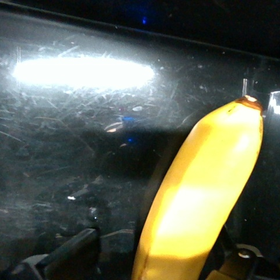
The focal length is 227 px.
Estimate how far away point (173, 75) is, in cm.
13.4
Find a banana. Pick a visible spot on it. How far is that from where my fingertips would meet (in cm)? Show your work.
Where the fingertips would meet: pixel (155, 228), depth ≈ 16.4 cm
Banana: pixel (202, 187), depth ≈ 10.6 cm
Forward = object depth − fingertip depth = 10.6 − 16.4 = -5.8 cm
Right of the fingertips ≈ 2.6 cm
Down from the fingertips ≈ -4.1 cm
Distance = √(forward² + right² + down²) = √((-5.8)² + 2.6² + (-4.1)²) = 7.6 cm
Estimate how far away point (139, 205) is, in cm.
14.3
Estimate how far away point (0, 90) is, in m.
0.121
